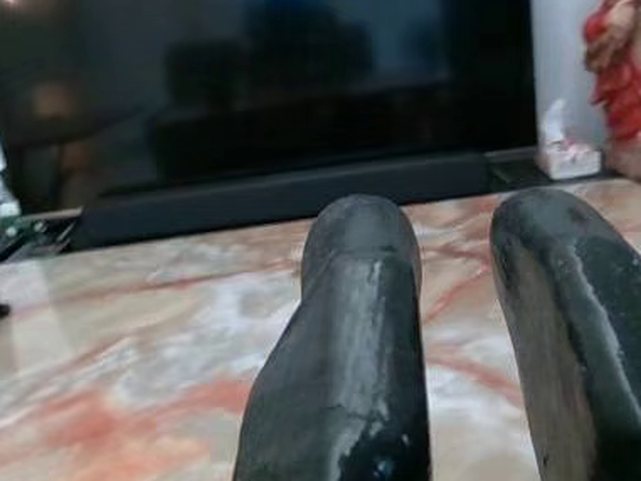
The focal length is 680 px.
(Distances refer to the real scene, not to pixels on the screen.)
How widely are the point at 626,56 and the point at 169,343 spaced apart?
3.500ft

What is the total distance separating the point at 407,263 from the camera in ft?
0.261

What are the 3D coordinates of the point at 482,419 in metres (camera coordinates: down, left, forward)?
(0.103, -0.093, 0.383)

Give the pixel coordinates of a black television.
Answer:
(238,29)

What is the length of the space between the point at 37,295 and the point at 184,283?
16.7 centimetres

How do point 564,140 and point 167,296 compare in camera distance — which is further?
point 564,140

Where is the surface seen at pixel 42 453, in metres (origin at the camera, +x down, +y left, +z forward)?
(0.134, 0.174, 0.436)

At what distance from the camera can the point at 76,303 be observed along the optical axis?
0.678 m

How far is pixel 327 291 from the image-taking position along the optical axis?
0.072 metres

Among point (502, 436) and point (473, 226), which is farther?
point (473, 226)

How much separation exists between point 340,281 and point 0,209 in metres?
1.594

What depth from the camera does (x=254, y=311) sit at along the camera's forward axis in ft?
1.903

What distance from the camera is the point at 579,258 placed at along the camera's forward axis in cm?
7.3

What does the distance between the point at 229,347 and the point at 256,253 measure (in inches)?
8.36

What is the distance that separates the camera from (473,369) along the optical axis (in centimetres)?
43.3

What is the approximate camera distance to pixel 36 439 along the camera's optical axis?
1.487 feet

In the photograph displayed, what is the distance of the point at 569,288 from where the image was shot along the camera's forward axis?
69mm
